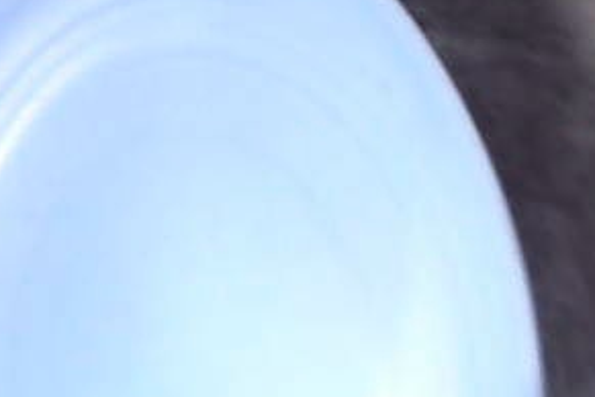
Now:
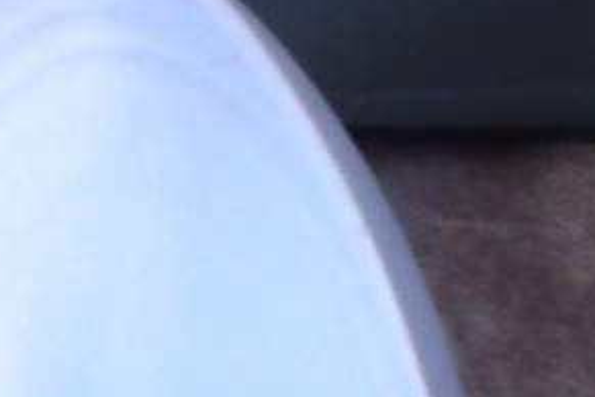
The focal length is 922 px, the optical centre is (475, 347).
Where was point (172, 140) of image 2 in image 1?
out of view
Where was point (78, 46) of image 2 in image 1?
out of view
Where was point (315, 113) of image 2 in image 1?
moved
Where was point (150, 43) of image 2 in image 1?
out of view
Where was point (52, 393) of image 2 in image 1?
out of view
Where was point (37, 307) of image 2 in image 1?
out of view
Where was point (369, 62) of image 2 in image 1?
out of view
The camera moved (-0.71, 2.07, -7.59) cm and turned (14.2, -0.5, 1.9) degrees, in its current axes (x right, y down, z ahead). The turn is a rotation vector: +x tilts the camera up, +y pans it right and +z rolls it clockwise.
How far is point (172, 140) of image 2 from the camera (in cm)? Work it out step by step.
Match in image 1: out of view, so can't triangulate
Estimated depth ~ 14.8 cm
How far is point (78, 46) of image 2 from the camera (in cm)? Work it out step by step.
Match in image 1: out of view, so can't triangulate
Estimated depth ~ 15.4 cm
